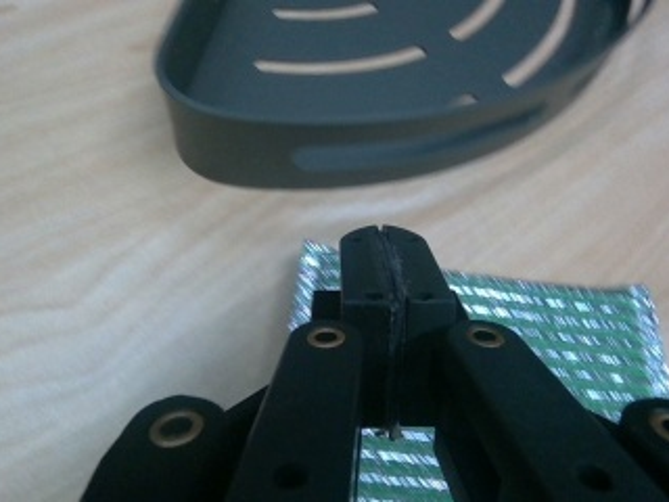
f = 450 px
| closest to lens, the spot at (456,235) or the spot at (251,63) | The spot at (456,235). |
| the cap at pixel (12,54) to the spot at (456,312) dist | No cap visible. |
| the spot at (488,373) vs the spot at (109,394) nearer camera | The spot at (488,373). |
